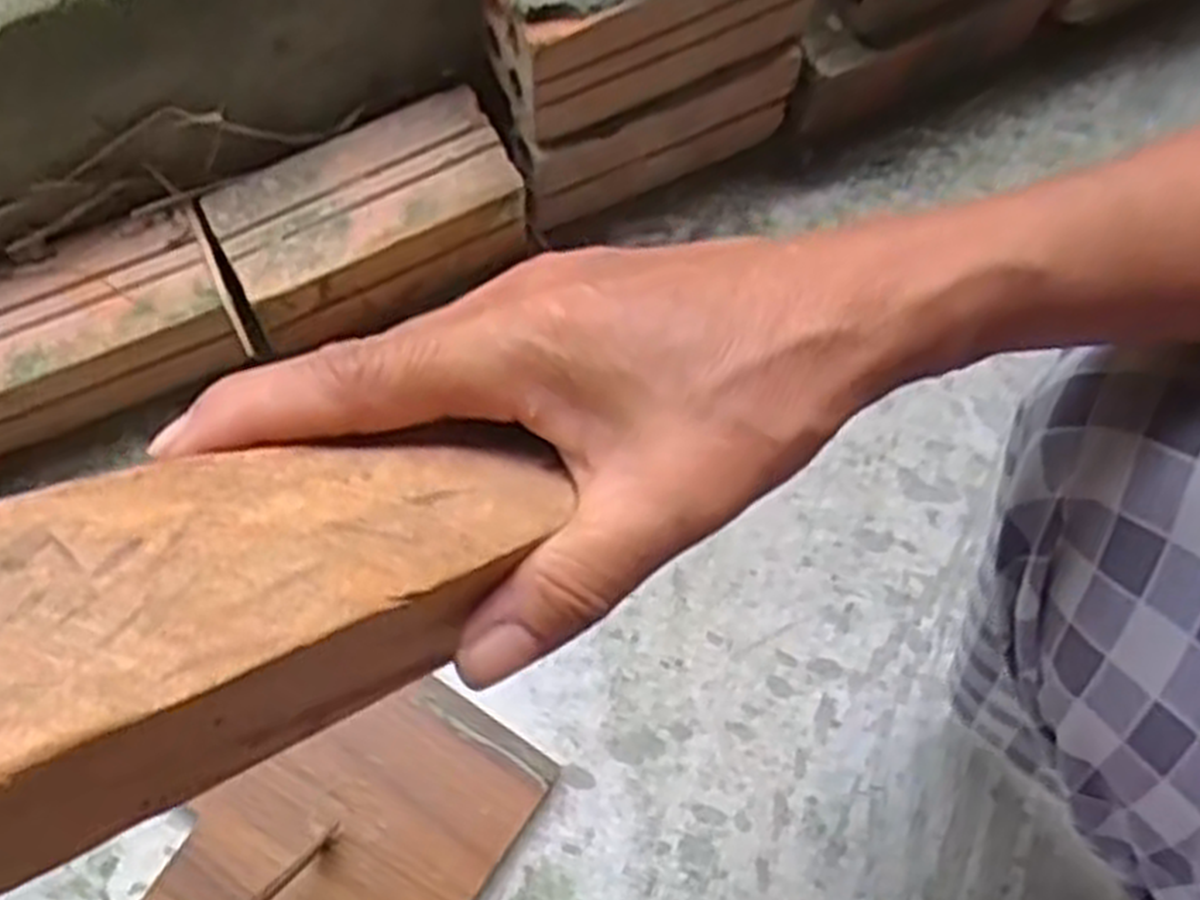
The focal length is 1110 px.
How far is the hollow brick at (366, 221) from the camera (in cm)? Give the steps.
Edges: (239, 284), (516, 167)
True size ≈ 17.2 cm
Size in pixels = √((516 − 239)² + (284 − 167)²) = 301 px
Depth = focal length × true size / size in pixels = 1110 × 17.2 / 301 = 63.4 cm
